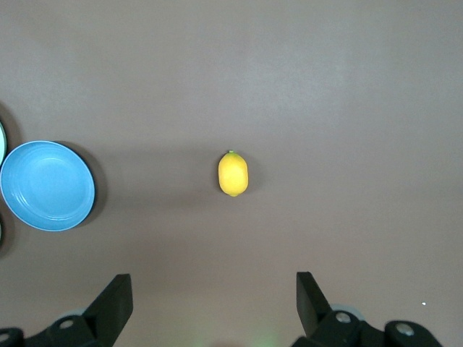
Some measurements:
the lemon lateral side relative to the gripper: Right
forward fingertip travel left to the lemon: 38.2 cm
